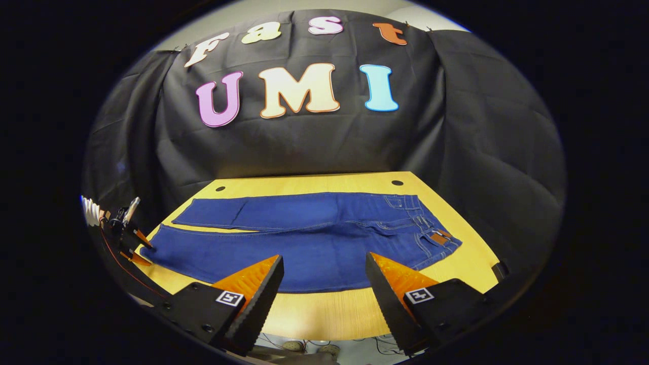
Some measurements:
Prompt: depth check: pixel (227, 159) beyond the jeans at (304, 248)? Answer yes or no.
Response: yes

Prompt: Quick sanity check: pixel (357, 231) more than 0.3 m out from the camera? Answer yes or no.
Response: yes

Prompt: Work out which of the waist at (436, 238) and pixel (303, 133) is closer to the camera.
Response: the waist at (436, 238)

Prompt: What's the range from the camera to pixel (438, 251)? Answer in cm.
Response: 29.5 cm

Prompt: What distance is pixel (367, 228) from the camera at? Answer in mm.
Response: 404 mm

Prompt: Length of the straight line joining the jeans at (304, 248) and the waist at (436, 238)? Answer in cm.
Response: 34.1 cm

